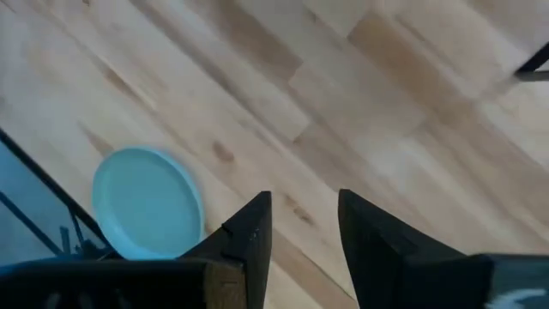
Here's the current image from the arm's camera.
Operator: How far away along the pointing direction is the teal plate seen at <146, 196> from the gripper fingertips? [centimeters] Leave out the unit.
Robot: 26.6
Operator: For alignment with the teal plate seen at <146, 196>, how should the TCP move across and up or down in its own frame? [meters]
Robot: left: 0.209 and down: 0.146
